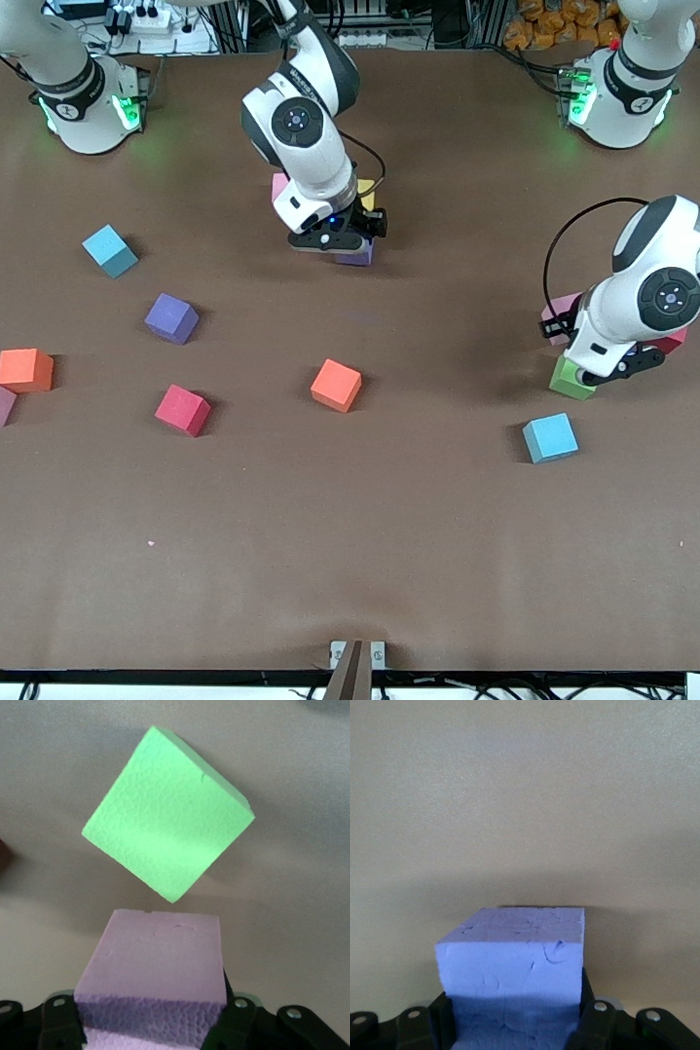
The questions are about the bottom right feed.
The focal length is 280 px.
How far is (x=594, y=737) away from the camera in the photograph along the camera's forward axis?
0.15 metres

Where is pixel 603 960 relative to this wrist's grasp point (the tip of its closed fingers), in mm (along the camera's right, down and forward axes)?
(51, -6, 11)

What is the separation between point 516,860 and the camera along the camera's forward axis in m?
0.17

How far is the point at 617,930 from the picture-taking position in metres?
0.17

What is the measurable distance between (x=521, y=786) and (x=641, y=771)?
0.219 feet

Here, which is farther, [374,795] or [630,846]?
[374,795]

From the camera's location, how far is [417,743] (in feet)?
0.57

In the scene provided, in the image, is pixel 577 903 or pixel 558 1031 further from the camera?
pixel 577 903

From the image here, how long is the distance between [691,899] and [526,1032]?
114 mm

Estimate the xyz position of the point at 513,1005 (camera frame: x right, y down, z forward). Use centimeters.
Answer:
(-0.5, 5.4, 11.5)

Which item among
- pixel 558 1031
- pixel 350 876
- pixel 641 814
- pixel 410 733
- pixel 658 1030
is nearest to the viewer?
pixel 658 1030

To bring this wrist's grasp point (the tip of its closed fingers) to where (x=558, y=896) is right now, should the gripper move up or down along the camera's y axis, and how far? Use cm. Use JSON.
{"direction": "up", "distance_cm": 4.8}

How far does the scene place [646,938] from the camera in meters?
0.17

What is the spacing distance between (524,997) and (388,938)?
13.8 cm

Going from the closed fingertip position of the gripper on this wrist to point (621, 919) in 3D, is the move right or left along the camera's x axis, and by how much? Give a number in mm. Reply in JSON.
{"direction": "right", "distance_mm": 59}

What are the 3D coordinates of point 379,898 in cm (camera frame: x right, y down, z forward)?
(-10.2, 1.7, 20.4)

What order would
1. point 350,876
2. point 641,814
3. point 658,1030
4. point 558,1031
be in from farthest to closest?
point 350,876
point 641,814
point 558,1031
point 658,1030

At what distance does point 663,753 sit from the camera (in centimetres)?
14.4

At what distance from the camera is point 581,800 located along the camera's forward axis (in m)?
0.16

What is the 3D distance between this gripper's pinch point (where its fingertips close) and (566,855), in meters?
0.08

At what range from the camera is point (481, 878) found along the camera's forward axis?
182 mm

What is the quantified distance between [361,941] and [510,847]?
138 mm

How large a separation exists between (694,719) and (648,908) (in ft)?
0.34

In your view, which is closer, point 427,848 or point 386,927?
point 427,848

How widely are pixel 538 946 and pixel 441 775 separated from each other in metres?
0.12

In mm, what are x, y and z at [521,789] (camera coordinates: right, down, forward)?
(-2, -49, 165)

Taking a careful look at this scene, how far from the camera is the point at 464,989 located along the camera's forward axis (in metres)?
0.12
